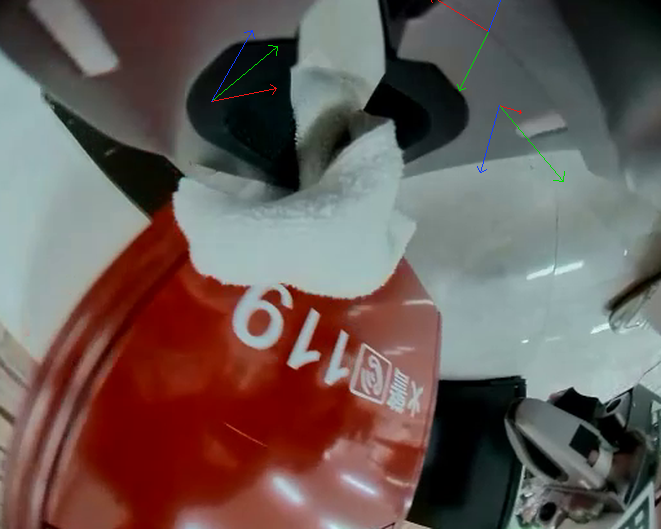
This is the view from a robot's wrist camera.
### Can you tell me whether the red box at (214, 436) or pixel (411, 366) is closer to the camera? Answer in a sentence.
In the comparison between the red box at (214, 436) and pixel (411, 366), the closer to the camera is the red box at (214, 436).

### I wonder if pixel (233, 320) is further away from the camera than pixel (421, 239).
No

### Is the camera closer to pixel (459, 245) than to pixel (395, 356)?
No

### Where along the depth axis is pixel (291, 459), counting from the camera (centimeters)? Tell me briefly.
Measured from the camera, pixel (291, 459) is 7.4 cm away.

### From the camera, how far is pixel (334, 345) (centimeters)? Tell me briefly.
The camera sees pixel (334, 345) at a depth of 11.7 cm.

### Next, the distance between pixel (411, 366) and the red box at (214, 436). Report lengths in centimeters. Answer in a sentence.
As the crow flies, pixel (411, 366) to the red box at (214, 436) is 18.8 cm.

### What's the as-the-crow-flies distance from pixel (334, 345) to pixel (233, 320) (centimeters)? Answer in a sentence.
The vector from pixel (334, 345) to pixel (233, 320) has a length of 6.5 cm.

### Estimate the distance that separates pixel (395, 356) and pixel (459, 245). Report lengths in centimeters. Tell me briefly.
distance from pixel (395, 356) to pixel (459, 245) is roughly 14.7 cm

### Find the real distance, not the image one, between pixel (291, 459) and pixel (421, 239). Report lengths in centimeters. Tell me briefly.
The 3D distance between pixel (291, 459) and pixel (421, 239) comes to 23.0 cm.

